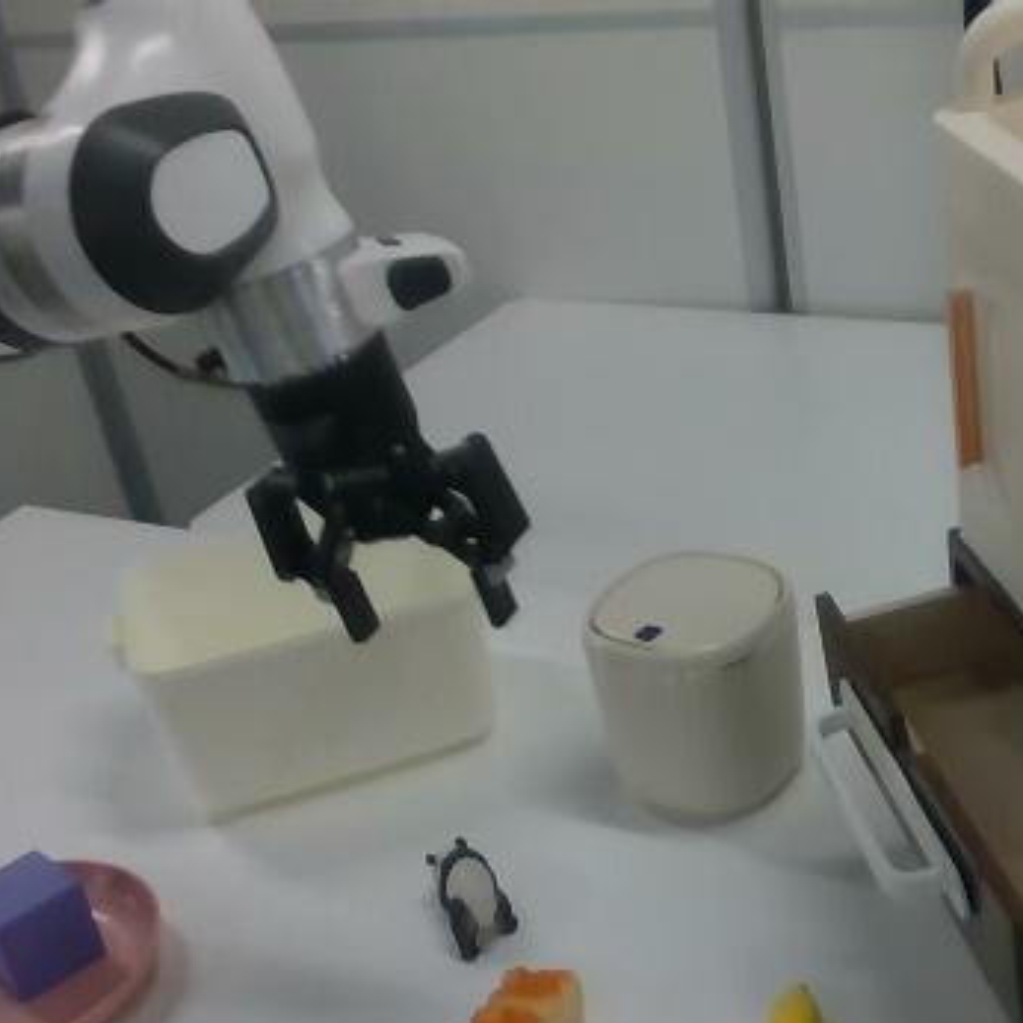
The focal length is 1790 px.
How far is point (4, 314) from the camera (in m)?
0.782
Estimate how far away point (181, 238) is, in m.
0.758
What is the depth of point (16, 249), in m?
0.753
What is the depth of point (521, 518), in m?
0.936
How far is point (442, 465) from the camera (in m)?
0.916
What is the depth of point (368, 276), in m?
0.867
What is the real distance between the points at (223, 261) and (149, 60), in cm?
9.2
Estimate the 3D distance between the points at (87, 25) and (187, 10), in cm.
4.4
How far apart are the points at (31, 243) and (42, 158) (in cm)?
3.5
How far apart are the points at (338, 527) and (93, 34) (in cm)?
26.6
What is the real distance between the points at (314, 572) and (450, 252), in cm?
19.5
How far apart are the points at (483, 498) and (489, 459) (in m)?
0.023
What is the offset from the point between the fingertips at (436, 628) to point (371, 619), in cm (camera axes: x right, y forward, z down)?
-3.9, 1.8, -0.6
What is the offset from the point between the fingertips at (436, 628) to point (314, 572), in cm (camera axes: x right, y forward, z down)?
-6.4, -1.3, -3.0
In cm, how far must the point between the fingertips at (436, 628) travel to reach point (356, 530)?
7.2
